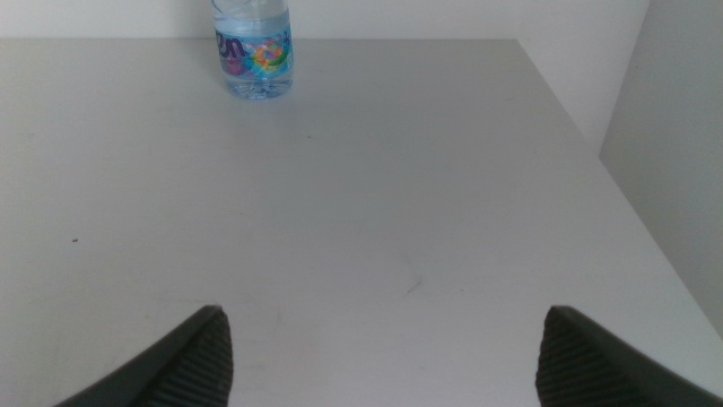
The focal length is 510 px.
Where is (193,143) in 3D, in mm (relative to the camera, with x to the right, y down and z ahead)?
(-131, -52, 419)

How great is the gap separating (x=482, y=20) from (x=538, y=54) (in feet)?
0.277

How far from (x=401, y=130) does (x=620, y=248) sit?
0.196 metres

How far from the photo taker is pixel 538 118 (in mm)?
464

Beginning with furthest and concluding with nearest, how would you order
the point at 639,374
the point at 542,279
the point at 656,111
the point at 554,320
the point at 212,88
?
the point at 656,111 > the point at 212,88 > the point at 542,279 > the point at 554,320 > the point at 639,374

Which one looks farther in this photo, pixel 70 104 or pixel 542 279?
pixel 70 104

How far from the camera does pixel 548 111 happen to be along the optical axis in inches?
18.68

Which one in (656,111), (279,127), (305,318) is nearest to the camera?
(305,318)

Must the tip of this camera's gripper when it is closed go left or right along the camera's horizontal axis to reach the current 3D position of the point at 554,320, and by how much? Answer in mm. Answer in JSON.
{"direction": "right", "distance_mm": 36}

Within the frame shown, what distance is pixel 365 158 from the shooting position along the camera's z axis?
1.329 feet

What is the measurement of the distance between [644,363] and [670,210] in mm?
526

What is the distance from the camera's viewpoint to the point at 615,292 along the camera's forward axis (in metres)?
0.297

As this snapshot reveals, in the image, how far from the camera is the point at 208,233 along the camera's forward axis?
0.332m

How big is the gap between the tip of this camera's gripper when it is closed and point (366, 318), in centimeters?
16.2

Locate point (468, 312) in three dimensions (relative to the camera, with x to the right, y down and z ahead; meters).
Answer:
(0.063, 0.059, 0.283)

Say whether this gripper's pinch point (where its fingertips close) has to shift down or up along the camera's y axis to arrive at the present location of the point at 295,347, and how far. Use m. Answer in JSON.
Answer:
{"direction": "down", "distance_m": 0.040}

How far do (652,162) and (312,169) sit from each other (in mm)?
405

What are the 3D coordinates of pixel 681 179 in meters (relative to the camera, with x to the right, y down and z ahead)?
(0.330, -0.027, 0.516)

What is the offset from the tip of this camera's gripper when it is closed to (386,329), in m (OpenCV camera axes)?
(0.010, 0.034, 0.153)

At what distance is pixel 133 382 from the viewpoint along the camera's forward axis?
3.23 inches

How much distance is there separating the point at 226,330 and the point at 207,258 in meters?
0.207

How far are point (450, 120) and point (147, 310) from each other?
0.981ft

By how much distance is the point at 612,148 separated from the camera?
2.165 feet

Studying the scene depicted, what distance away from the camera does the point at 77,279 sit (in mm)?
297

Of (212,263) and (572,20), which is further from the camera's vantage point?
(572,20)

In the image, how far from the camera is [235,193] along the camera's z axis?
14.41 inches

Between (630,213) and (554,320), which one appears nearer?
(554,320)
